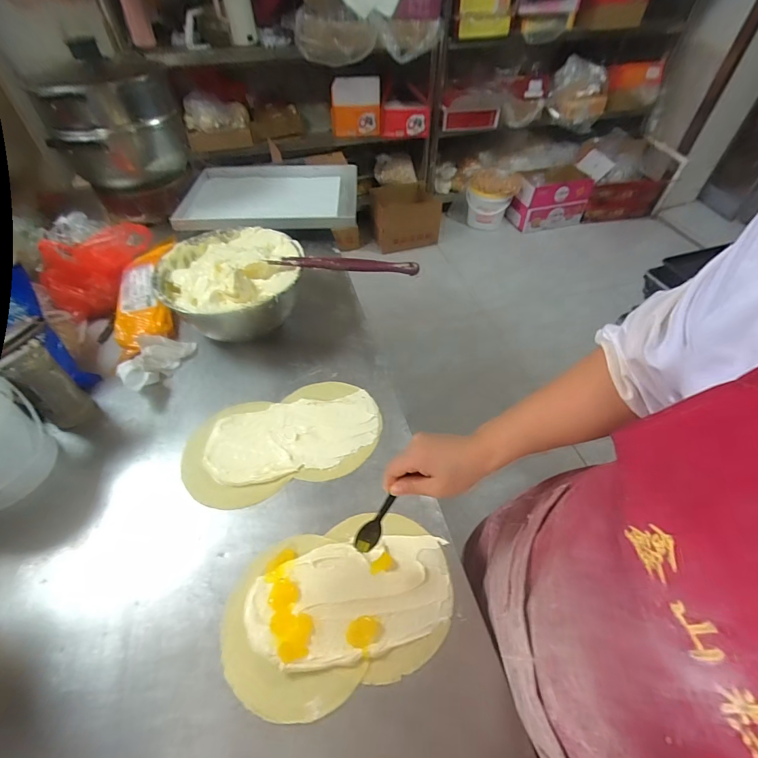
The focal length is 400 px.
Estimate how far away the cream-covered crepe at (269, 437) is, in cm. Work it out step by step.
Edges: (180, 475), (379, 413)
Actual size ≈ 32.0 cm
Apparent size = √((379 - 180)² + (475 - 413)²) = 208 px
Depth = focal length × actual size / apparent size = 400 × 32.0 / 208 = 61.5 cm
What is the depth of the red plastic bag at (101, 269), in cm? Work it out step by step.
Edges: (38, 246), (152, 245)
Actual size ≈ 22.9 cm
Apparent size = √((152 - 38)² + (246 - 245)²) = 114 px
Depth = focal length × actual size / apparent size = 400 × 22.9 / 114 = 80.4 cm
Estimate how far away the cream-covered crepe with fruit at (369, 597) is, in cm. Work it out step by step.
Edges: (222, 619), (451, 618)
Actual size ≈ 27.0 cm
Apparent size = √((451 - 222)² + (619 - 618)²) = 229 px
Depth = focal length × actual size / apparent size = 400 × 27.0 / 229 = 47.2 cm
